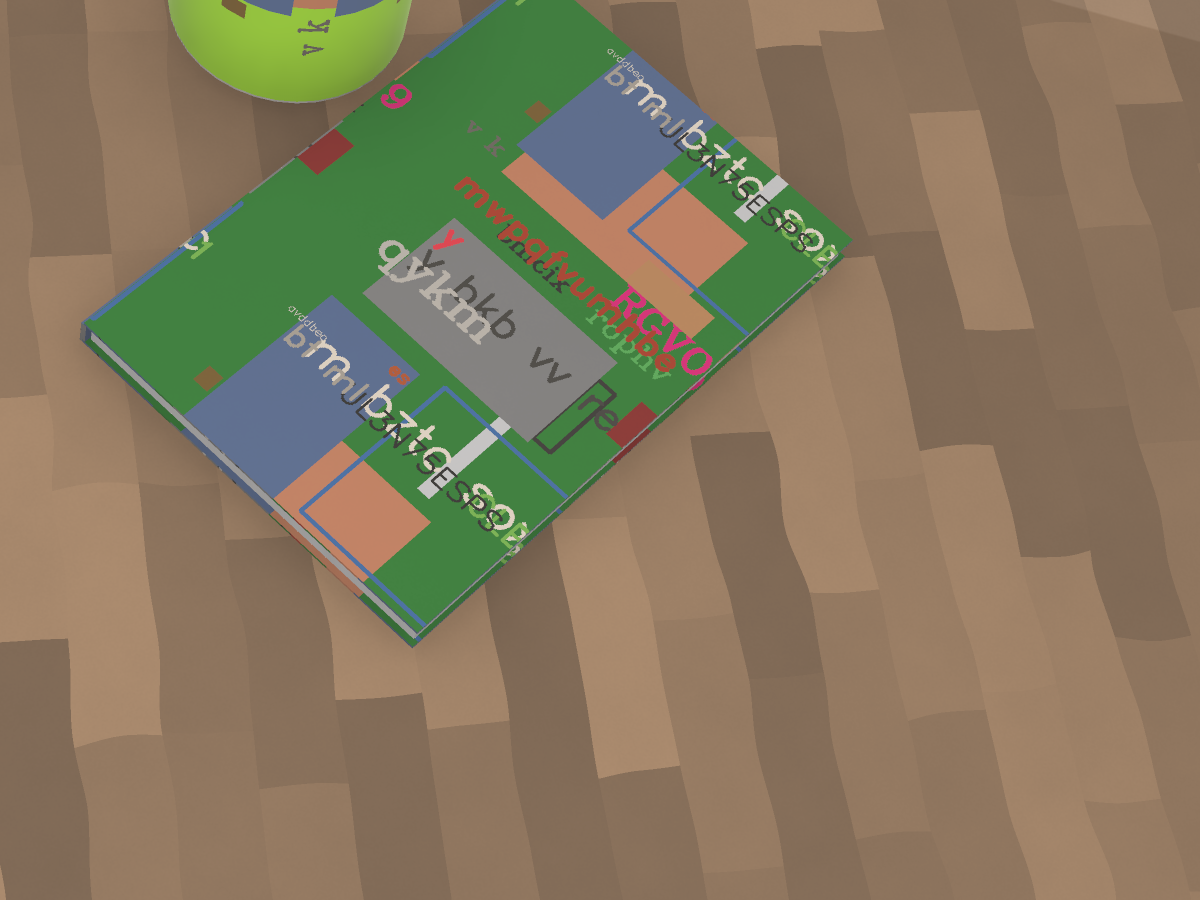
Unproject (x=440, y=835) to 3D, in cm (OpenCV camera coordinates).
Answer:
(-4.3, 10.5, 85.1)

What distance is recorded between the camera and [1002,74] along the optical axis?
3.331ft

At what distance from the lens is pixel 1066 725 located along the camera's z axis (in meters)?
0.91

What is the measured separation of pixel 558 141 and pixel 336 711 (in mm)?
200

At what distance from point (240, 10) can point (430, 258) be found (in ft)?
0.30

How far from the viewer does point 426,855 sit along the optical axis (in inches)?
33.38

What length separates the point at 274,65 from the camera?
93.4 cm

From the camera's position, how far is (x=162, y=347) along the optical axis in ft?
2.94

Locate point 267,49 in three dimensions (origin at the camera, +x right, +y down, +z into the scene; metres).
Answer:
(-0.099, -0.119, 0.928)

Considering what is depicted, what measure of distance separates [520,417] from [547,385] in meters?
0.01

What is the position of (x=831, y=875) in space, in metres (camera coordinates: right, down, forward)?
(0.064, 0.118, 0.868)

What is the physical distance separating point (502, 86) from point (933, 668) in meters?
0.22

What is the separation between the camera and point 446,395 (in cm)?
90.5

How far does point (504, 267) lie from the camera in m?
0.93

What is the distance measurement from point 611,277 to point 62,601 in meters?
0.19

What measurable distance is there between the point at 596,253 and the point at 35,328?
0.551 ft

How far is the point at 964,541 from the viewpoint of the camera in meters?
0.93

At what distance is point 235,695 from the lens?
0.86m
